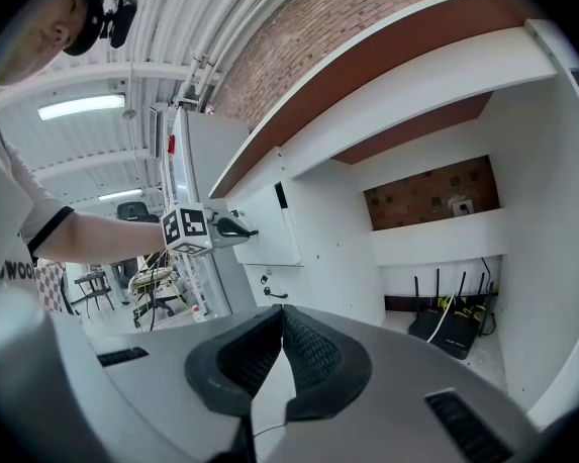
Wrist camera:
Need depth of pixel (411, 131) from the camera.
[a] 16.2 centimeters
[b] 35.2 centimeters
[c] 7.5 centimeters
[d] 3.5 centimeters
[b] 35.2 centimeters

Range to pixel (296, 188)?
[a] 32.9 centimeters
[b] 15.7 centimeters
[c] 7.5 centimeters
[a] 32.9 centimeters

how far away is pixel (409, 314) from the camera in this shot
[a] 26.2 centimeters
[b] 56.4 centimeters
[b] 56.4 centimeters

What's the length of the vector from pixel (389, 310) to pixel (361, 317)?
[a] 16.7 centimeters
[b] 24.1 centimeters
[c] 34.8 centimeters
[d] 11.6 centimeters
[c] 34.8 centimeters

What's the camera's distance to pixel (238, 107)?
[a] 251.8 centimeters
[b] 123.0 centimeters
[b] 123.0 centimeters

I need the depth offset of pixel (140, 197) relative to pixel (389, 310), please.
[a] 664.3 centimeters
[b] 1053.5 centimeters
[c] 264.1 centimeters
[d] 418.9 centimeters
[c] 264.1 centimeters

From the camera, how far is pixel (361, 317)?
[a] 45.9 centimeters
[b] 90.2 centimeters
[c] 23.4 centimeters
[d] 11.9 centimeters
[a] 45.9 centimeters

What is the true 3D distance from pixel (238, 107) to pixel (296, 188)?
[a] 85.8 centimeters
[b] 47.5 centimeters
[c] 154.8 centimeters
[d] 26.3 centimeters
[c] 154.8 centimeters

